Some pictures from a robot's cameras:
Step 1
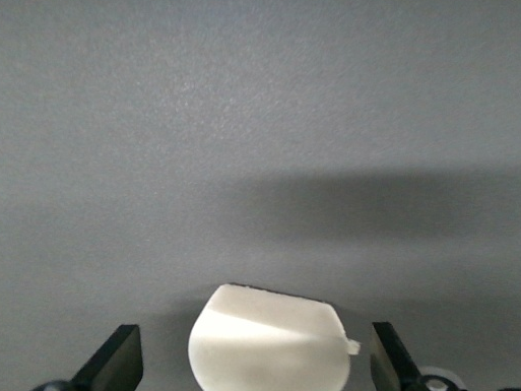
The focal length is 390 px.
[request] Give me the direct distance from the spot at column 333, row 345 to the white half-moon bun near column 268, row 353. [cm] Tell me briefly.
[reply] Close to 2.6 cm.
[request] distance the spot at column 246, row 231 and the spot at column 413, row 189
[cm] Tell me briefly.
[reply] Around 7.6 cm, point to point.
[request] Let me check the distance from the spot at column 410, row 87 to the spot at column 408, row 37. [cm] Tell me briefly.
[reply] roughly 2.0 cm
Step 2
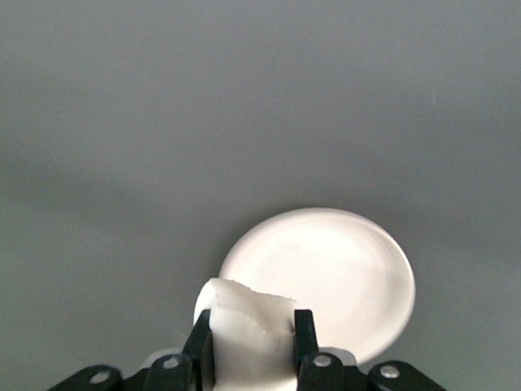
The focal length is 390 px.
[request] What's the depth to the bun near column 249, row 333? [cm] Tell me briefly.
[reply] The bun near column 249, row 333 sits about 13.7 cm away.
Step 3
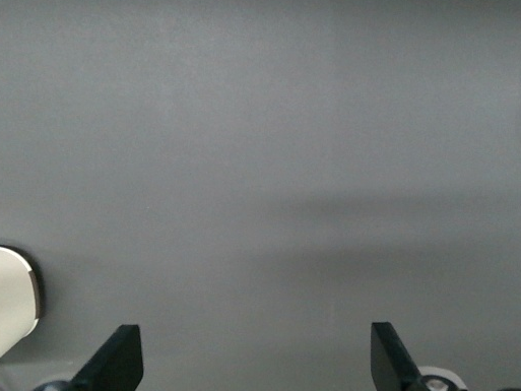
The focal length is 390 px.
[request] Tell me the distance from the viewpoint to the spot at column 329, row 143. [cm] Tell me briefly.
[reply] Depth: 51.1 cm.
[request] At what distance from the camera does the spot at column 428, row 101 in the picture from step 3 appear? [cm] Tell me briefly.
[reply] Approximately 49.7 cm.
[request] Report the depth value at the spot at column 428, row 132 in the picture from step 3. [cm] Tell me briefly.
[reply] Estimated at 50.5 cm.
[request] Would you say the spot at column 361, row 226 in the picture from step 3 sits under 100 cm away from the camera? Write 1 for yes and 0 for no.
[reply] 1
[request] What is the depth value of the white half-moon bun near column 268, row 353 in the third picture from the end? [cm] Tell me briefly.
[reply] 15.4 cm.
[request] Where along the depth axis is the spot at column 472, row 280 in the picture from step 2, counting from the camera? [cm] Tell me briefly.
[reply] I'd say 42.0 cm.
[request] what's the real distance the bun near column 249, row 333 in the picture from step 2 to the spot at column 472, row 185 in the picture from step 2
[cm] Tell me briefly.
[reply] That's roughly 33.0 cm.
